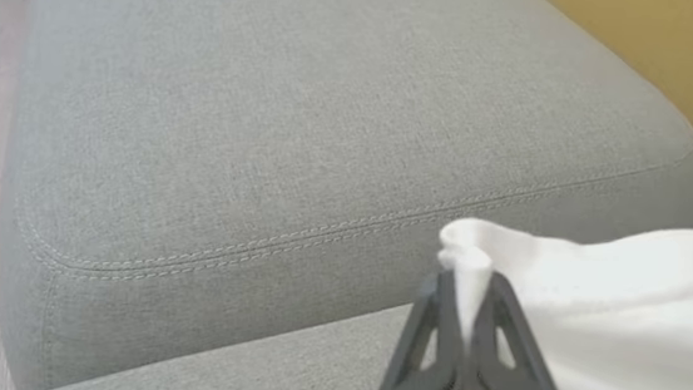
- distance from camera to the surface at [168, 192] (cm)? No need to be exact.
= 40
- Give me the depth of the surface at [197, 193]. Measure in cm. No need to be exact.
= 40
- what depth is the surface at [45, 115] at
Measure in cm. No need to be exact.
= 48
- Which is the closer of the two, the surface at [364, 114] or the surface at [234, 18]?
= surface at [364, 114]
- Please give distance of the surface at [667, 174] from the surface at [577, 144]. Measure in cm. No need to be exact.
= 9
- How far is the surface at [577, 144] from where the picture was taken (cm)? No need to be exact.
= 46
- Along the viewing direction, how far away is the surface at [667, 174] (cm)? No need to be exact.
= 47
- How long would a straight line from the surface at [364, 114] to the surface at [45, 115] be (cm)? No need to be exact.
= 23
